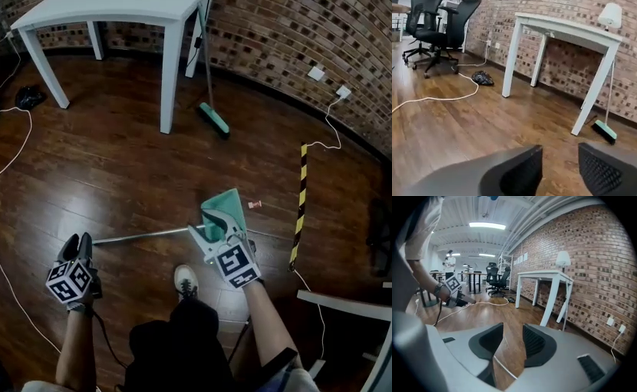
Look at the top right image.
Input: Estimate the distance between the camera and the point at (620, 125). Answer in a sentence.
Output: The camera is 0.80 m from the point at (620, 125).
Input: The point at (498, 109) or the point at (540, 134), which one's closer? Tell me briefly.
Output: Should be the point at (540, 134).
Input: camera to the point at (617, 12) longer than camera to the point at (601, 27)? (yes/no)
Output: No
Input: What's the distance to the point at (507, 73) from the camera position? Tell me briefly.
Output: Close to 0.99 m.
